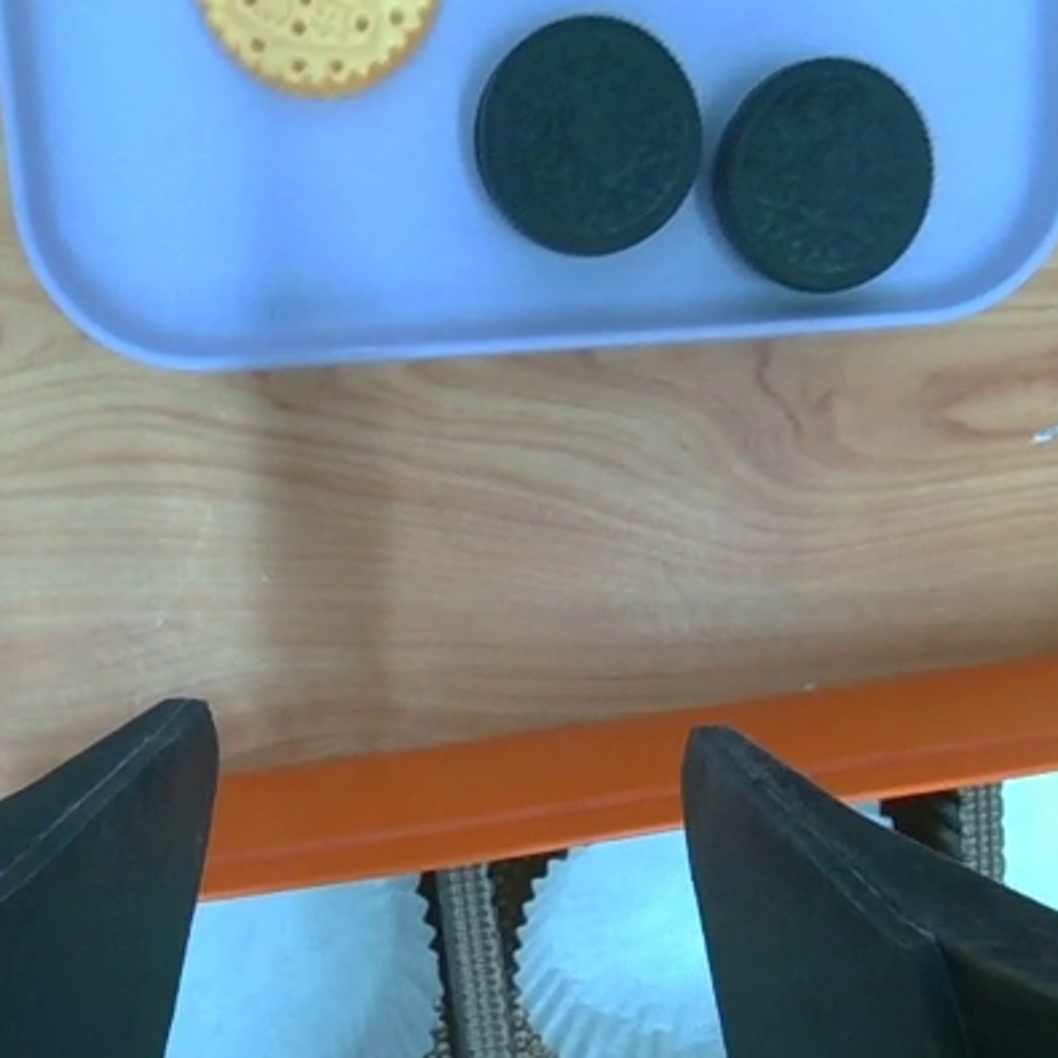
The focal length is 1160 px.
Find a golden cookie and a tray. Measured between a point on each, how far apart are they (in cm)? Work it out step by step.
Golden cookie: pixel (317, 4), depth ≈ 22.4 cm
Tray: pixel (261, 226), depth ≈ 24.1 cm
Gap in the image plane ≈ 4.0 cm
Depth gap = 24.1 - 22.4 = 1.7 cm
Straight-line distance = √(gap in the image plane² + depth gap²) = √(4.0² + 1.7²) = 4.3 cm
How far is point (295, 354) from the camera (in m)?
0.236
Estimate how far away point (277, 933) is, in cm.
26.1
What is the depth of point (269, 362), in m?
0.235
